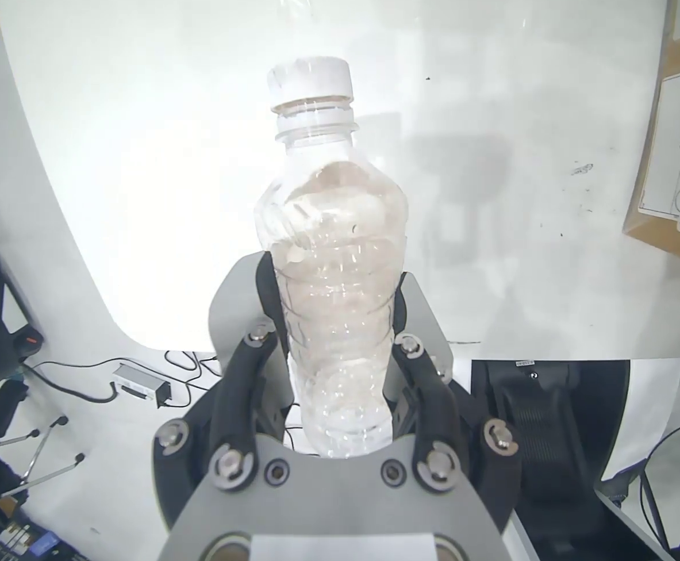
Prompt: Could you estimate how far the point at (70,279) is from the camera, in centimetres?
Response: 113.5

Prompt: Guess how far the point at (373,417) is from the lens. [centimetres]
Response: 13.6

Prompt: I want to know how far the point at (521,32) is from the camera. [centimetres]
Response: 14.2

Prompt: At what distance from the camera does the point at (543,311) appear, in centimetres?
Response: 20.6

